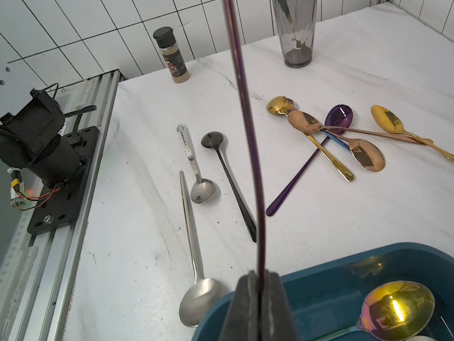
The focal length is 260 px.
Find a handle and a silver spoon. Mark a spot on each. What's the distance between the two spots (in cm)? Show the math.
Handle: pixel (340, 166), depth ≈ 37.1 cm
Silver spoon: pixel (203, 189), depth ≈ 37.4 cm
Offset across the image ≈ 19.8 cm
Depth offset = 37.4 - 37.1 = 0.3 cm
Total distance = √(offset across the image² + depth offset²) = √(19.8² + 0.3²) = 19.8 cm
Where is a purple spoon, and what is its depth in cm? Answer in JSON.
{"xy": [340, 115], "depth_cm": 41.3}
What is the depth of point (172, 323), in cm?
28.6
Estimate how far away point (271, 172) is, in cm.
39.1
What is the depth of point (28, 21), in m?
0.560
